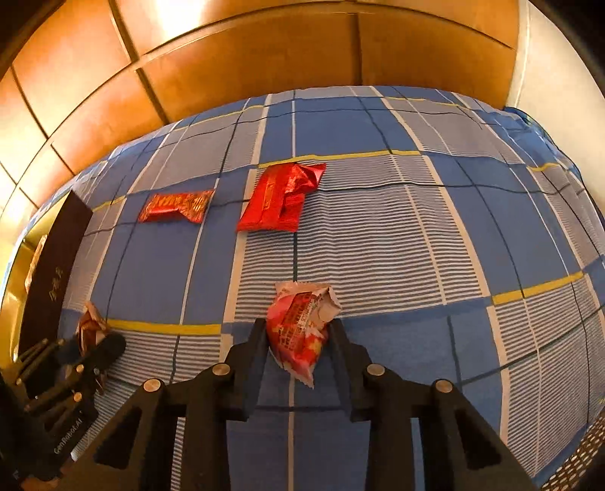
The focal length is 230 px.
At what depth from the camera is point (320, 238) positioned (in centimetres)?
16.0

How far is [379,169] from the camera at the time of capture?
0.618 ft

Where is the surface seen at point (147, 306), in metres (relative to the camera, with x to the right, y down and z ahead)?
(-0.116, 0.034, 0.152)

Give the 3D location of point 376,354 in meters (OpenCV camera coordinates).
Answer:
(0.044, 0.050, 0.116)

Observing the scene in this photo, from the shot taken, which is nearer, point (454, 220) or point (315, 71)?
point (454, 220)

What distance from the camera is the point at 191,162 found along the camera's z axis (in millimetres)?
239

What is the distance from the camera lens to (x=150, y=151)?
28.5 centimetres

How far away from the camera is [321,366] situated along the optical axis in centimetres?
11.7

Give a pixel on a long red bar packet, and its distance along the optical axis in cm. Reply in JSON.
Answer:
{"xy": [176, 206], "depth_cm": 18.3}

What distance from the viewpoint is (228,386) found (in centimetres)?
7.1

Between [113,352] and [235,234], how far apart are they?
0.447 ft

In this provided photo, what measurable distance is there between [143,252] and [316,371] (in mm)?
179

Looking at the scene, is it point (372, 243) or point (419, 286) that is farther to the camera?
point (372, 243)

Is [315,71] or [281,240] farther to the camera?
[315,71]

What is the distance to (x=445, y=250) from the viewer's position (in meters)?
0.141

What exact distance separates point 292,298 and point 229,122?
290 millimetres

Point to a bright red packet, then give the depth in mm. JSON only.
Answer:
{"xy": [282, 198], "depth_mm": 163}

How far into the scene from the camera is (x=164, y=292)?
0.156m

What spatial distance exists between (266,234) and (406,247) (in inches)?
3.95

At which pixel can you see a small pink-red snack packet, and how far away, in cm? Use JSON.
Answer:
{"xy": [299, 329], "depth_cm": 9.8}
